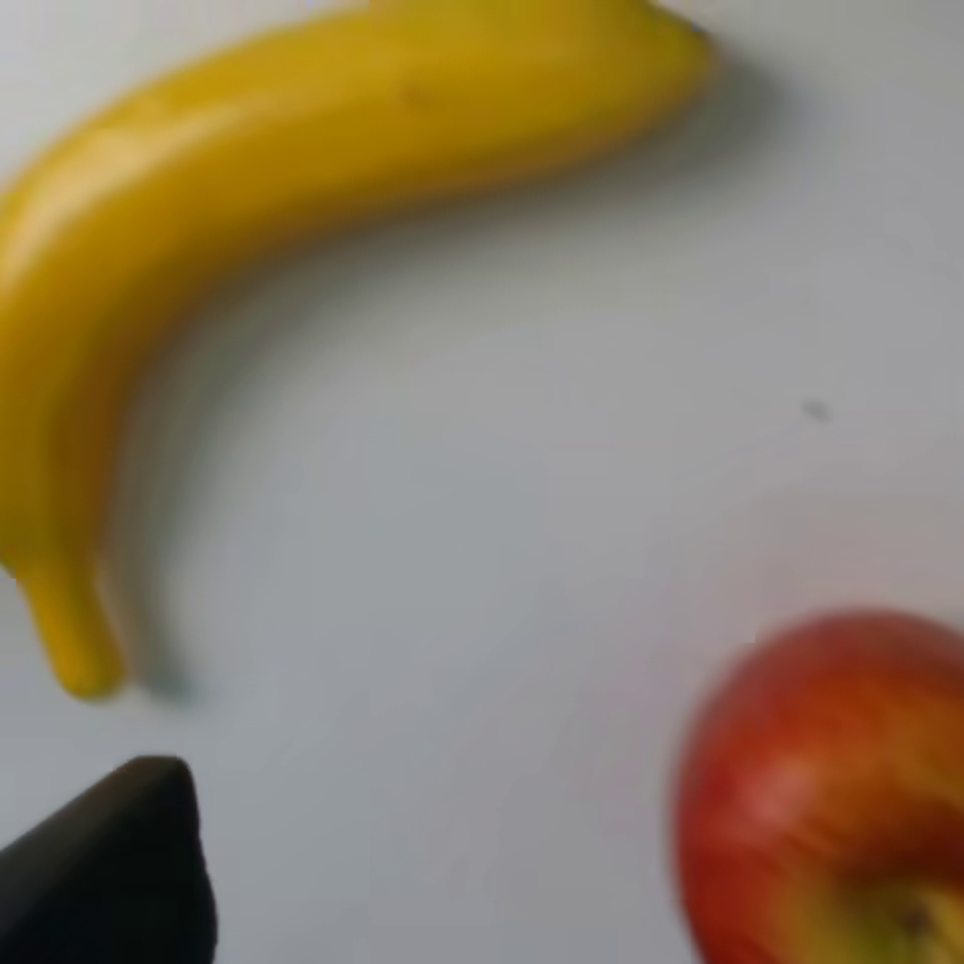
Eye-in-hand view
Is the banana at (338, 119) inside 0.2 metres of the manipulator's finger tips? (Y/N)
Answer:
Y
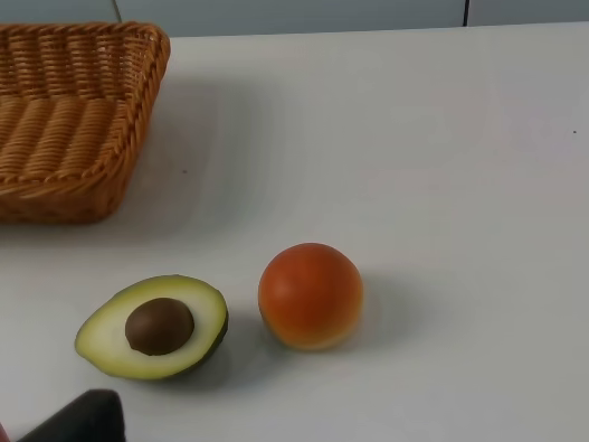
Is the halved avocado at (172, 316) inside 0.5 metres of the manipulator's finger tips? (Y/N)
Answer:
Y
